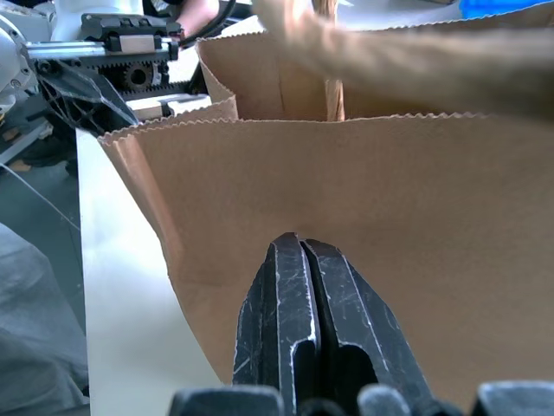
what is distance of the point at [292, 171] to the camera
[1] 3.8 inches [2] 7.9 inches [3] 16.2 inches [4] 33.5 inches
[1]
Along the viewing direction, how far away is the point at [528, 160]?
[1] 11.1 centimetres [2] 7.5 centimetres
[2]
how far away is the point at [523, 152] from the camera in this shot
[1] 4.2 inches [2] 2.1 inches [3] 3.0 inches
[3]
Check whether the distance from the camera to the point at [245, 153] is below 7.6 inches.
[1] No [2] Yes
[2]
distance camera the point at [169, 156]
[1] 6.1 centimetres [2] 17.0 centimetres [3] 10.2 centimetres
[3]
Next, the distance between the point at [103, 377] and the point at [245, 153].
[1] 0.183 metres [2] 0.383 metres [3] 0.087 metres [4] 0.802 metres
[1]
